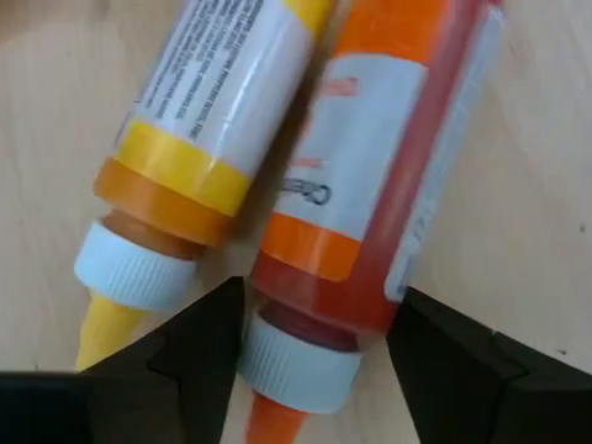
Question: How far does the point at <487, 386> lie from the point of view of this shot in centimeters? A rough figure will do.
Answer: 6

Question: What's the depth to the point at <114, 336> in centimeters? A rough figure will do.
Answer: 9

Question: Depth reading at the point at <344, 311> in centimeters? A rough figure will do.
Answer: 8

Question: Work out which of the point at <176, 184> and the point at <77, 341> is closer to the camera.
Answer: point at <176, 184>

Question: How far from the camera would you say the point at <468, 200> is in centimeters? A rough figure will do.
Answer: 11

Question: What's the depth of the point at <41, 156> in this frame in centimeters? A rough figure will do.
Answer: 12

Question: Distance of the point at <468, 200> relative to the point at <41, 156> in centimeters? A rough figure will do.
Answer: 13

